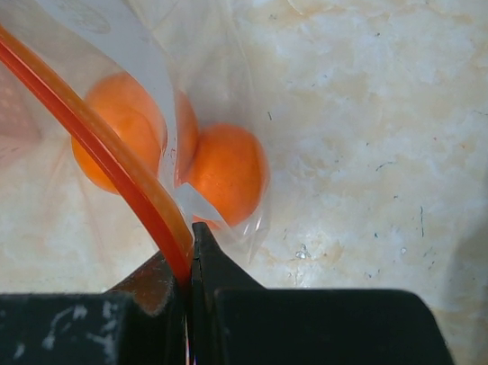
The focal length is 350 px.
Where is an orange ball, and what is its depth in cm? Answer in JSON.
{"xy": [229, 172], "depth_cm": 24.0}
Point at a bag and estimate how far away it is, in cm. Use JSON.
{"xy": [106, 150], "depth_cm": 9.0}
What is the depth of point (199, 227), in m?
0.14
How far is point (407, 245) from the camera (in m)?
0.29
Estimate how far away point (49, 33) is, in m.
0.30
